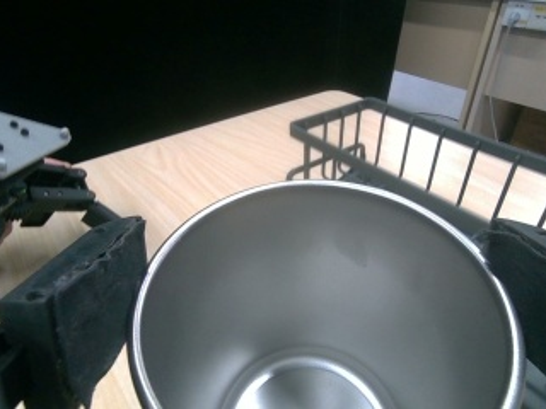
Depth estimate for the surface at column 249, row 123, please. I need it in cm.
roughly 53.6 cm

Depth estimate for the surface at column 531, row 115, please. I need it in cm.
roughly 173.5 cm

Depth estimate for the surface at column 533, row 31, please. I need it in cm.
roughly 134.2 cm

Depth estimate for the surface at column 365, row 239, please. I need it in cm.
roughly 10.7 cm

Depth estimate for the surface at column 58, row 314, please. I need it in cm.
roughly 5.8 cm

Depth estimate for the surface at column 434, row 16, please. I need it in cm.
roughly 158.6 cm

